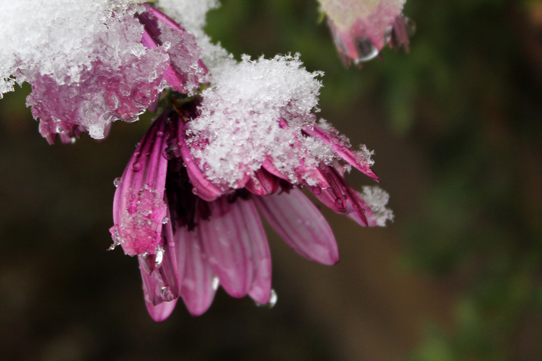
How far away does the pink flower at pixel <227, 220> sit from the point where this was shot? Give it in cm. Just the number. 11.4
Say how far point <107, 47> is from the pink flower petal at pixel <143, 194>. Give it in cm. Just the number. 1.7
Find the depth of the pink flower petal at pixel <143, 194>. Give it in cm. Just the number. 9.7
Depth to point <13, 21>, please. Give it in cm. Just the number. 9.4
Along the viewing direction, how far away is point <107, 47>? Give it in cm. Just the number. 9.5
